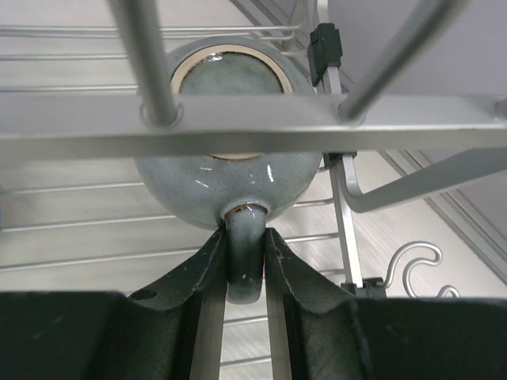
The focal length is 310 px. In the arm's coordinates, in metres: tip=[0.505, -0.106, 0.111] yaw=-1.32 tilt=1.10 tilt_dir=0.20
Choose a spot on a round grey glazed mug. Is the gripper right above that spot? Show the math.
Round grey glazed mug: at (230, 178)
Going straight down, the gripper lands at: (245, 234)
Gap right in the picture: about -0.009 m
Gap up in the picture: about 0.020 m
Picture right, in the arm's axes = (cos(yaw), sin(yaw)) = (cos(-1.32), sin(-1.32)) = (0.248, -0.969)
Picture up, in the arm's axes = (-sin(yaw), cos(yaw)) = (0.969, 0.248)
Move = gap right * picture right + gap up * picture up = -0.009 * (0.248, -0.969) + 0.020 * (0.969, 0.248) = (0.017, 0.014) m
Target = tip + move = (0.505, -0.106) + (0.017, 0.014) = (0.522, -0.092) m
Length of the move = sqrt(0.017^2 + 0.014^2) = 0.022 m
Lined up (within 0.02 m)? 0.022 >= 0.02, so no
